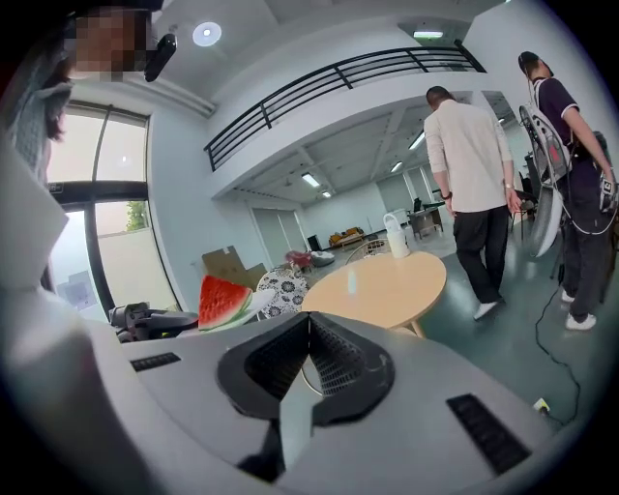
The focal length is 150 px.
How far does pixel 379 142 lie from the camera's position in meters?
2.869

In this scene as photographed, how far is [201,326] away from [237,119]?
3.565 m

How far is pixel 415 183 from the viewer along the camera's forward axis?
4.707 metres

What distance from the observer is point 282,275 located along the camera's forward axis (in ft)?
3.359

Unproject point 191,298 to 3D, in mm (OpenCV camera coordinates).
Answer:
(-1722, 826, 1736)

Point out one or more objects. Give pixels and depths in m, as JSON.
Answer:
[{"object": "table", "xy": [387, 282], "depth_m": 0.470}, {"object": "watermelon", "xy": [222, 301], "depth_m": 0.160}]

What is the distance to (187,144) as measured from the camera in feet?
7.046

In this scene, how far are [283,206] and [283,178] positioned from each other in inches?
67.67

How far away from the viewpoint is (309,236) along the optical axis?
20.080 ft

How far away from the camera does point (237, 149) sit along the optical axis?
7.987 feet

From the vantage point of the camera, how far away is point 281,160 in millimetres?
2743

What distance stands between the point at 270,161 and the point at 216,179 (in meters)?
1.214

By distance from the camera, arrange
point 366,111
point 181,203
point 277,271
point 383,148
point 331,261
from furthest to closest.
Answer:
point 331,261, point 383,148, point 181,203, point 366,111, point 277,271

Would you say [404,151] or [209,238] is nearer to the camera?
[209,238]

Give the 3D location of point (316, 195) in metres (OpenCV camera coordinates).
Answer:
(0.297, -1.827, 5.587)

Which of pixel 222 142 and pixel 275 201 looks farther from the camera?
pixel 275 201

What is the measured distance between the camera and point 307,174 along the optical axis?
313.6cm

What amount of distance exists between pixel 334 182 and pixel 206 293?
5.393 metres
